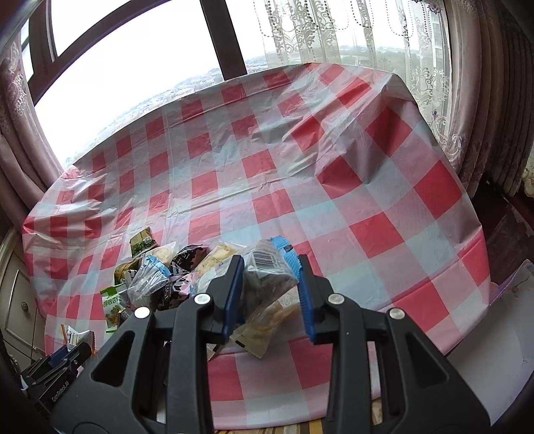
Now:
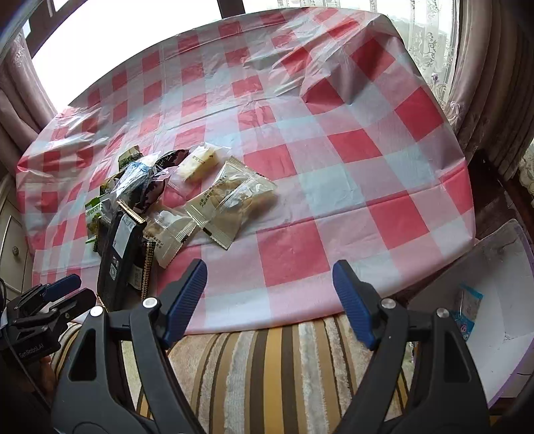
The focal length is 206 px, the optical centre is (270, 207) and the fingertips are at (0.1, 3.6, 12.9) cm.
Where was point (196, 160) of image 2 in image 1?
[216, 262]
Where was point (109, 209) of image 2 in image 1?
[128, 303]
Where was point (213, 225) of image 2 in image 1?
[245, 339]
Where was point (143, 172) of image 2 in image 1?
[162, 274]
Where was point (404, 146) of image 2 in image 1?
[424, 226]
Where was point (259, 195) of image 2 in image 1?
[289, 307]
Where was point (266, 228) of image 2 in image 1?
[298, 337]
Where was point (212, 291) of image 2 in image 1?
[251, 394]
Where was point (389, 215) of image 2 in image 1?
[413, 307]
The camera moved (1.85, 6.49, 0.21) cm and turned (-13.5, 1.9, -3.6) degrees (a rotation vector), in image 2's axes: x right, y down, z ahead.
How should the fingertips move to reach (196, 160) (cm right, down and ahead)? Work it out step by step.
In image 1: (216, 262)
Lens distortion: too large to triangulate
Depth by eye ≈ 24.0 cm
Right of the camera ≈ -9.2 cm
Down from the camera ≈ -5.8 cm
Offset = (right, down, depth) − fingertips = (-9.2, -5.8, 24.0) − (0.1, 3.6, 12.9) = (-9.3, -9.4, 11.1) cm
Would the fingertips close on that exact spot? no
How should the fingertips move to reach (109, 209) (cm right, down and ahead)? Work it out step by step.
In image 1: (128, 303)
Lens distortion: too large to triangulate
Depth by eye ≈ 22.7 cm
Right of the camera ≈ -23.0 cm
Down from the camera ≈ 0.4 cm
Offset = (right, down, depth) − fingertips = (-23.0, 0.4, 22.7) − (0.1, 3.6, 12.9) = (-23.1, -3.2, 9.8) cm
Would the fingertips close on that exact spot? no
